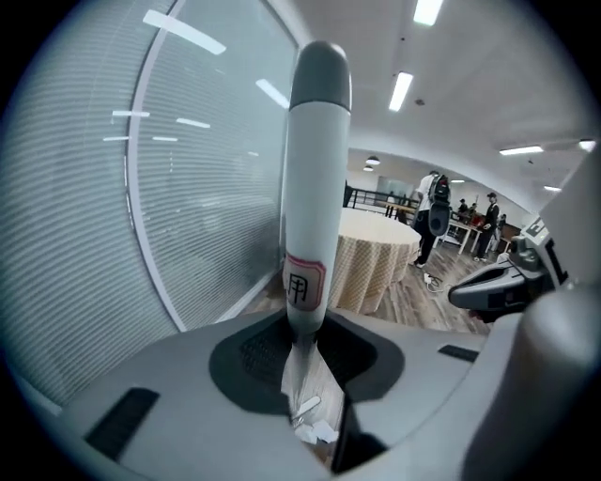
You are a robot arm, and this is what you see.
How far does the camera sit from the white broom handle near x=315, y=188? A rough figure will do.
around 0.05 meters
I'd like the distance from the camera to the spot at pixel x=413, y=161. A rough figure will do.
around 3.40 meters
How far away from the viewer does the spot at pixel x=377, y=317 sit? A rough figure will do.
around 1.07 meters
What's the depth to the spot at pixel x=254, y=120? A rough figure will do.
around 0.73 meters
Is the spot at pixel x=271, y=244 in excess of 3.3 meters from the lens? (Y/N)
N
